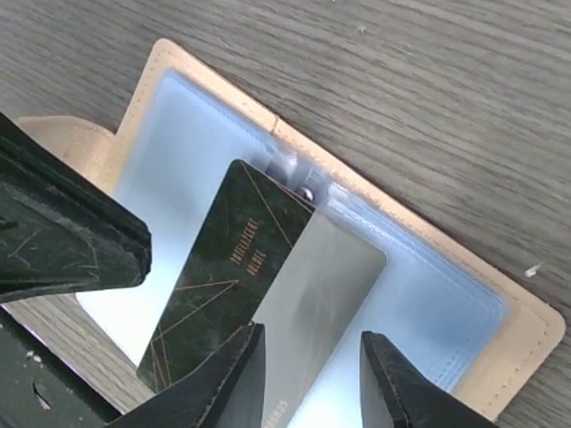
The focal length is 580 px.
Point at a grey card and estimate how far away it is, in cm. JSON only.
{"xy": [329, 275], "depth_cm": 16.8}
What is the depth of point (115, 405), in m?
0.235
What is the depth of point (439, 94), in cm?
15.4
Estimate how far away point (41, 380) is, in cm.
25.7
